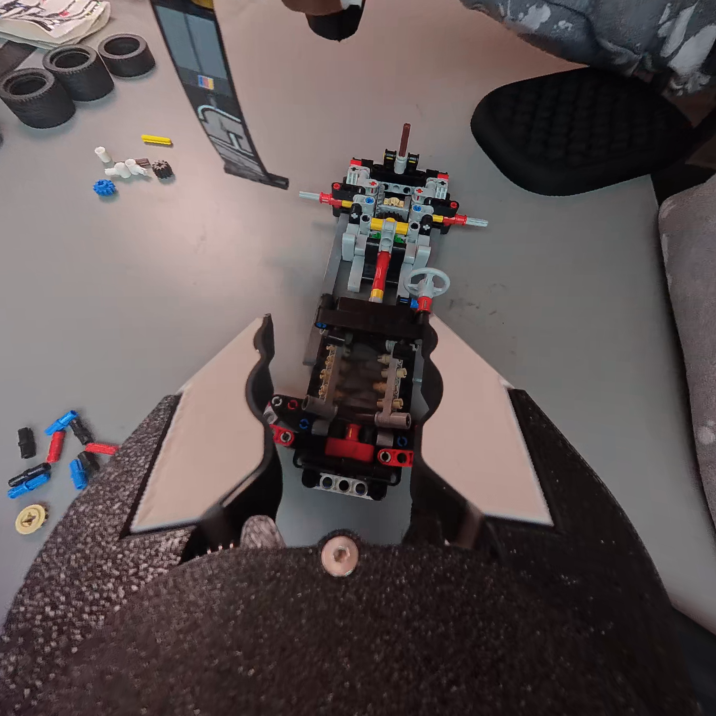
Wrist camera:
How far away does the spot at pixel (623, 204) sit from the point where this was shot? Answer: About 26.0cm.
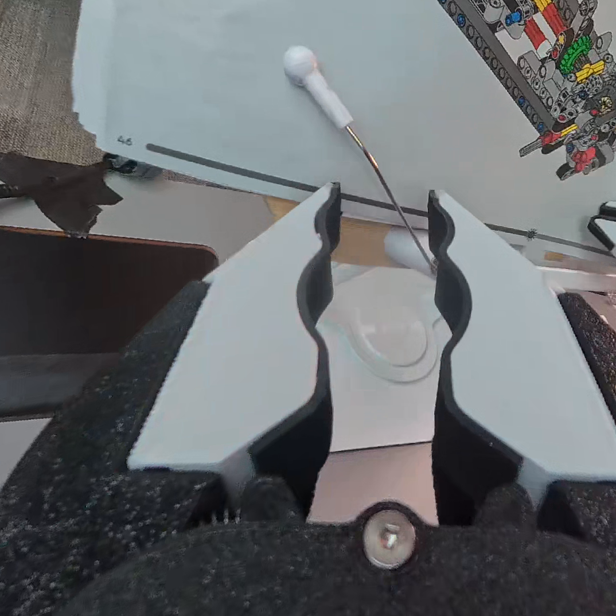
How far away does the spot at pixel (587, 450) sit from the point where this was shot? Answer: About 6.3cm.
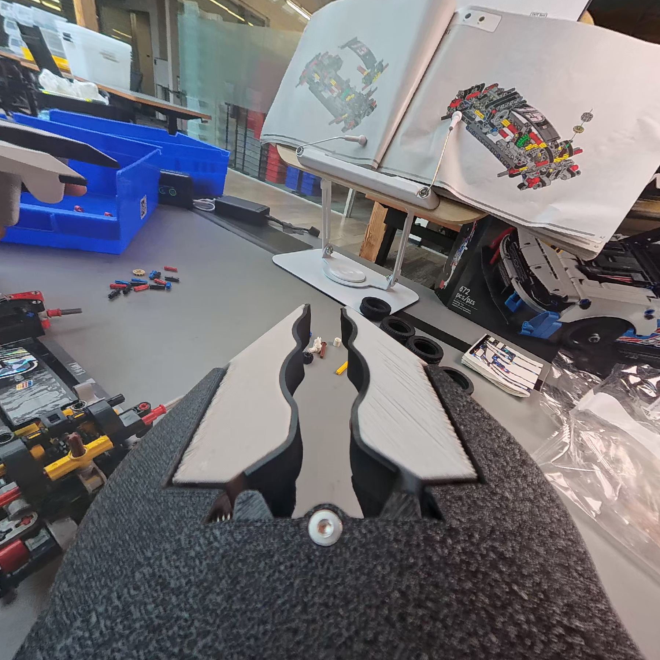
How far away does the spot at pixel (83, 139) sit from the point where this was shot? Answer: About 51.8cm.
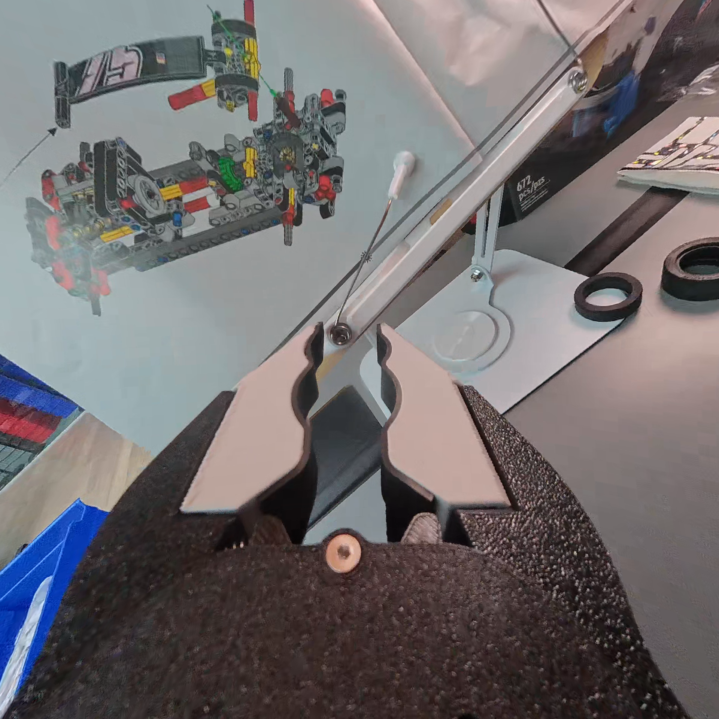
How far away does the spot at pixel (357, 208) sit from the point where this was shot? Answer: About 15.9cm.
